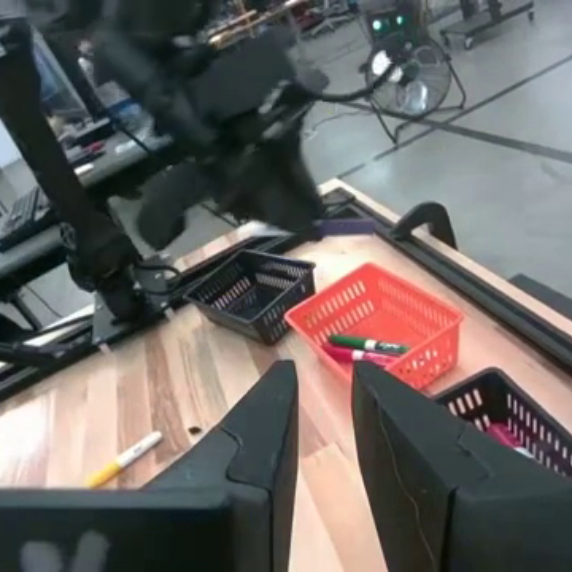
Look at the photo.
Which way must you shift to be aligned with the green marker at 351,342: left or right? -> right
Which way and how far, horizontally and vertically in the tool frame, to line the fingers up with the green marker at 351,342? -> right 6.9 cm; down 17.7 cm
